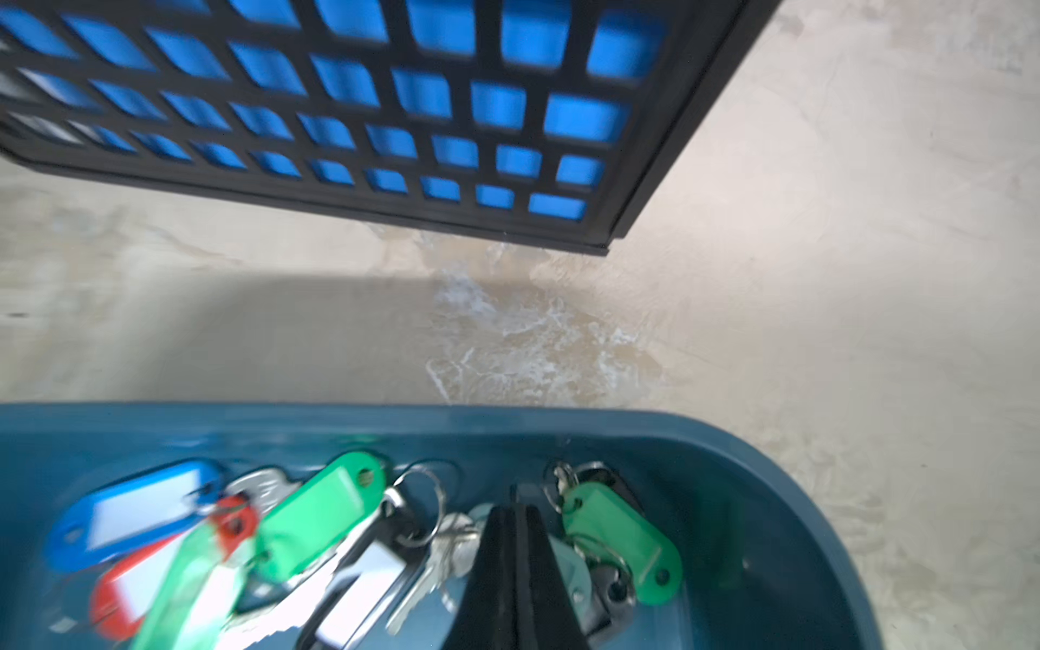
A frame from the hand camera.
Is the green tag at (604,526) narrow enough to fit between fingers that open to 3.8 cm? (Y/N)
Answer: Y
with the green tag as reference, is the black perforated file holder at (482,125) up or down in the image
Answer: Up
